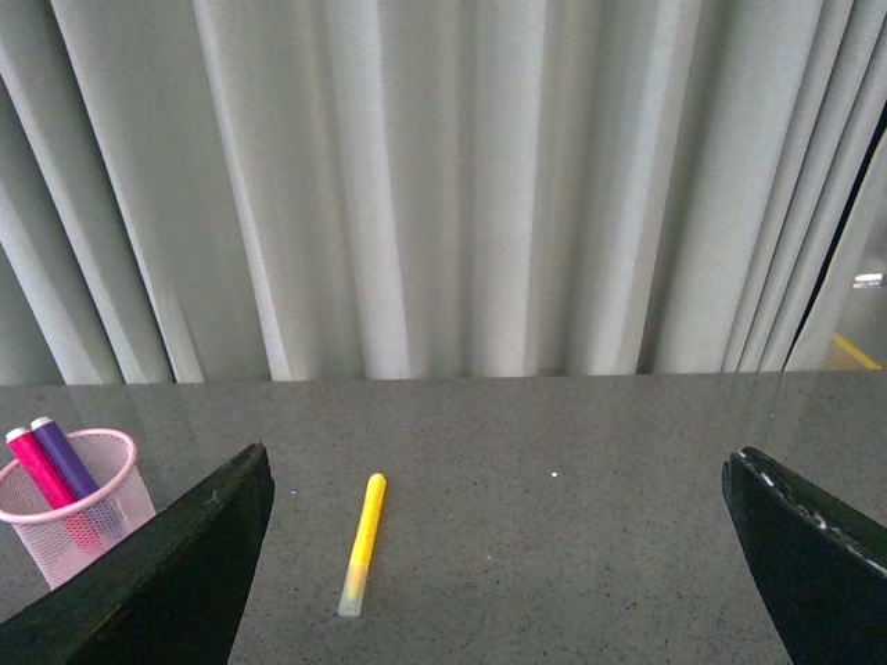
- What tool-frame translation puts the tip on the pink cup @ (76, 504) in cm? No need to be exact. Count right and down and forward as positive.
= [-24, 19, 17]
